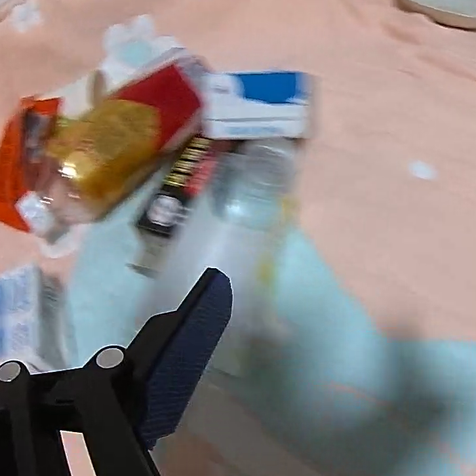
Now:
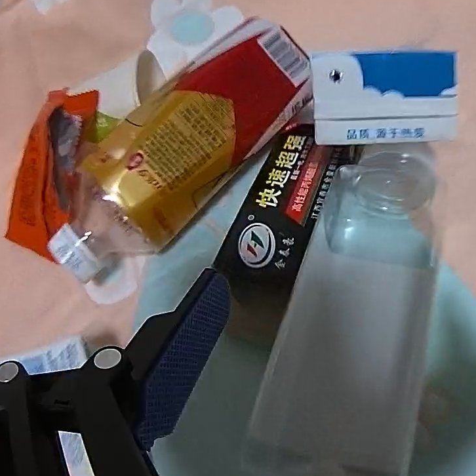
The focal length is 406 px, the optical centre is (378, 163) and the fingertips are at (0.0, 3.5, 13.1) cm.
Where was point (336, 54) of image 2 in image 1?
[223, 73]
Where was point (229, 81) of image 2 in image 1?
[156, 94]
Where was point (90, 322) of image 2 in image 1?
[40, 270]
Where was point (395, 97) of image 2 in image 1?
[261, 104]
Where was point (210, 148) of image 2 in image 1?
[139, 141]
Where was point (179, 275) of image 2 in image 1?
[110, 236]
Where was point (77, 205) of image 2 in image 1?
[40, 185]
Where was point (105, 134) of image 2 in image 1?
[63, 132]
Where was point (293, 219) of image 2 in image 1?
[193, 194]
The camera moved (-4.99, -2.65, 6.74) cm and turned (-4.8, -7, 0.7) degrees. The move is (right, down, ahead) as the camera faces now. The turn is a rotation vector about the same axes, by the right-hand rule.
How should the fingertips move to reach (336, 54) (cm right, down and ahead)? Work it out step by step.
In image 1: (223, 73)
Lens distortion: too large to triangulate
Depth ≈ 17.0 cm
Right of the camera = (x − centre x) × depth / focal length = (336 − 378) × 17.0 / 406 = -1.8 cm
Down from the camera = (y − centre y) × depth / focal length = (54 − 163) × 17.0 / 406 = -4.6 cm
From the fingertips = (right, down, depth) − fingertips = (-1.8, -4.6, 17.0) − (0.0, 3.5, 13.1) = (-1.8, -8.1, 3.9) cm
Between the fingers? no
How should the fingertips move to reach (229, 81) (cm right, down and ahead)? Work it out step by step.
In image 1: (156, 94)
Lens distortion: too large to triangulate
Depth ≈ 20.1 cm
Right of the camera ≈ -7.9 cm
Down from the camera ≈ -4.3 cm
From the fingertips = (right, down, depth) − fingertips = (-7.9, -4.3, 20.1) − (0.0, 3.5, 13.1) = (-7.9, -7.8, 7.0) cm
Between the fingers? no
